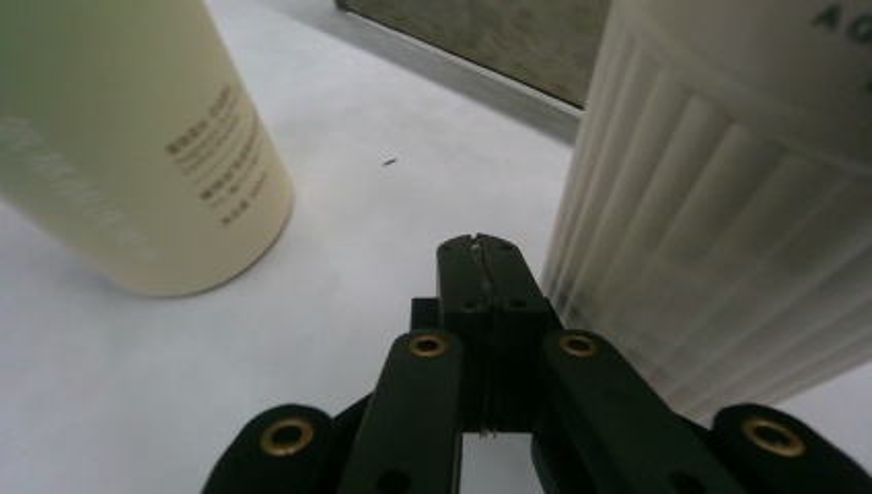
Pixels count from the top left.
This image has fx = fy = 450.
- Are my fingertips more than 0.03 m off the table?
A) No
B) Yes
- B) Yes
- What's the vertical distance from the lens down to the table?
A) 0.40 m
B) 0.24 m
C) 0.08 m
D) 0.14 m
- D) 0.14 m
